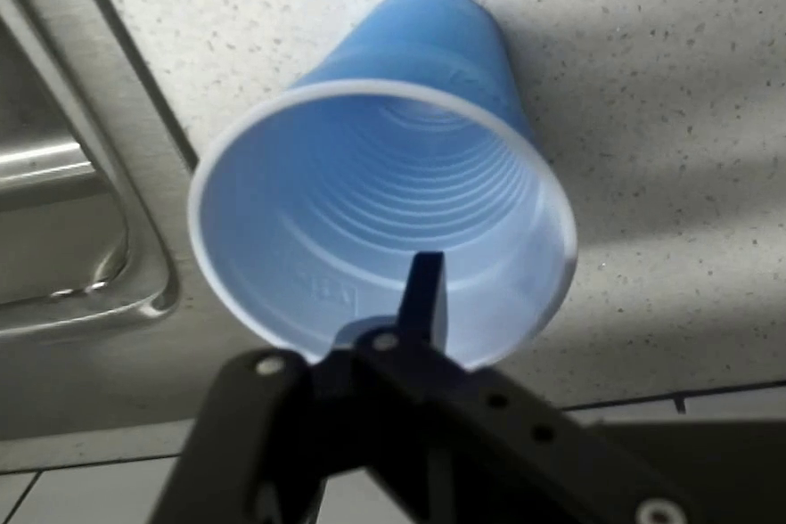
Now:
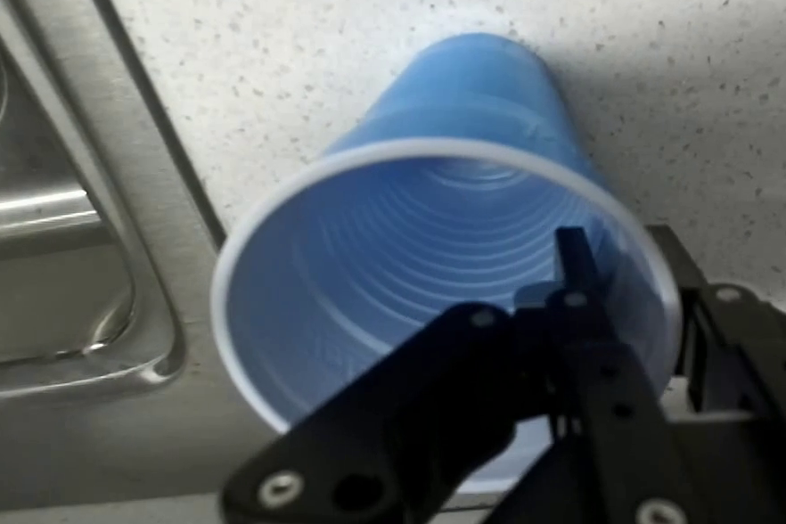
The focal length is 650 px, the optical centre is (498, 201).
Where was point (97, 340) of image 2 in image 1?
[98, 280]
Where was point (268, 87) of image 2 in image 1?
[240, 42]
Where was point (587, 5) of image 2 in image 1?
out of view
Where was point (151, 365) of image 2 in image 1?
[148, 301]
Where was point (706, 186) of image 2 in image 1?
[643, 125]
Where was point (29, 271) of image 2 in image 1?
[29, 220]
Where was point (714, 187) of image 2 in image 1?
[650, 125]
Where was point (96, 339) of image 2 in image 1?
[97, 278]
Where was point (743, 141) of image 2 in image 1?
[674, 82]
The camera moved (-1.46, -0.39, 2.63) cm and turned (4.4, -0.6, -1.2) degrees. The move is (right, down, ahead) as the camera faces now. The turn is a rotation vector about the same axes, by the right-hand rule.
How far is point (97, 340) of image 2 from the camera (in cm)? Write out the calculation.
Match in image 1: (98, 280)
Lens distortion: small
With the camera's turn undone = (98, 280) rotated by (-4.4, 0.6, 1.2) degrees = (101, 322)
Disparity in y = 322 − 340 = -18 px
Pixels from centre = 322 − 201 = 121 px
Depth = (focal length × move down − pixels from centre × move ahead) ÷ disparity = (650 × (-0.39) − 121 × 2.63) ÷ (-18) = (-253.5 − 318.23) ÷ (-18) = -571.73 ÷ (-18) = 31.8 cm
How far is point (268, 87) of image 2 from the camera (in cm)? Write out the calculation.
Match in image 1: (240, 42)
Lens distortion: small
With the camera's turn undone = (240, 42) rotated by (-4.4, 0.6, 1.2) degrees = (255, 89)
Disparity in x = 255 − 268 = -13 px
Pixels from centre = 255 − 498 = -243 px
Depth = (focal length × move right − pixels from centre × move ahead) ÷ disparity = (650 × (-1.46) − (-243) × 2.63) ÷ (-13) = (-949 − (-639.09)) ÷ (-13) = -309.91 ÷ (-13) = 23.8 cm
